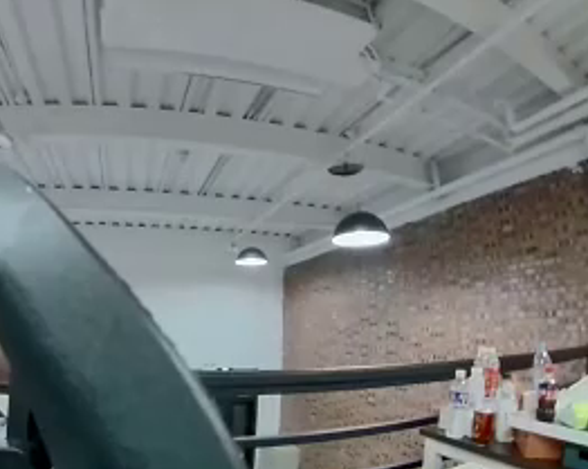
Need the farther of point (x=400, y=72) and point (x=283, y=187) from the camera.
point (x=283, y=187)
Need the farther of point (x=191, y=151) and point (x=81, y=5) from the camera.
point (x=191, y=151)
Need the farther of point (x=310, y=66) and point (x=182, y=189) from the camera.
point (x=182, y=189)
What is the depth value of point (x=474, y=265)? Report lengths in metres.
3.60 m
What's the 3D distance point (x=182, y=189) to point (x=191, y=151)? Report lengths in metres.
1.03 m
